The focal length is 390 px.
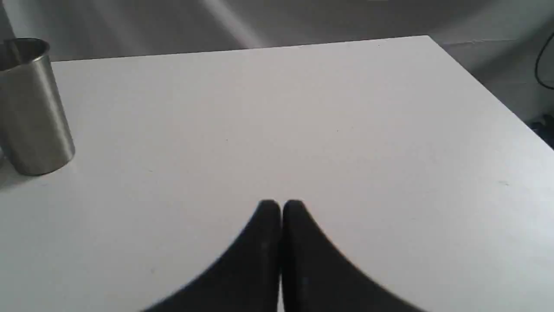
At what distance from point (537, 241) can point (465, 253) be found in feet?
0.219

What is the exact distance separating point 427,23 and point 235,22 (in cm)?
45.6

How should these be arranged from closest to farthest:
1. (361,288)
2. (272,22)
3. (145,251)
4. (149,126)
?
1. (361,288)
2. (145,251)
3. (149,126)
4. (272,22)

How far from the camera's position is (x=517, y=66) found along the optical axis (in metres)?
0.991

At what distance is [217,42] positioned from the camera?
0.975m

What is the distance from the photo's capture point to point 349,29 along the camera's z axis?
36.71 inches

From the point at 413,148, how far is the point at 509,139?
117 mm

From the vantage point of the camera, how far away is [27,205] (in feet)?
1.182

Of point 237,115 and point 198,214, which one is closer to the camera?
point 198,214

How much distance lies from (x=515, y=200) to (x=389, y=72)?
27.9 cm

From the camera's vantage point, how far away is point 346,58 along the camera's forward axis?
0.632m

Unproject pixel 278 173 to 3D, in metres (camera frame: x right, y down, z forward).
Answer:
(0.000, 0.027, 0.399)

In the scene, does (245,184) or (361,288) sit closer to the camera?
(361,288)

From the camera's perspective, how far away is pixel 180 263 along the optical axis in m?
0.307

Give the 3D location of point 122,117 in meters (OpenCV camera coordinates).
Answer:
(-0.196, -0.037, 0.490)

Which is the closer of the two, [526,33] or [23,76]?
[23,76]

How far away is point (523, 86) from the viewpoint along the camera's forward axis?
102.6cm

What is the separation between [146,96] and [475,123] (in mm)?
429

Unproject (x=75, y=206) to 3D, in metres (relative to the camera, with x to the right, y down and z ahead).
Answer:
(-0.186, 0.055, 0.358)

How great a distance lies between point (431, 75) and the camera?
57.9 cm

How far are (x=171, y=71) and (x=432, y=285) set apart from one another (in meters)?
0.473

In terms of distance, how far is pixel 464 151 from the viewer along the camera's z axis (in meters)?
0.427

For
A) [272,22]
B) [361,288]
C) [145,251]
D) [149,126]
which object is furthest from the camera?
[272,22]
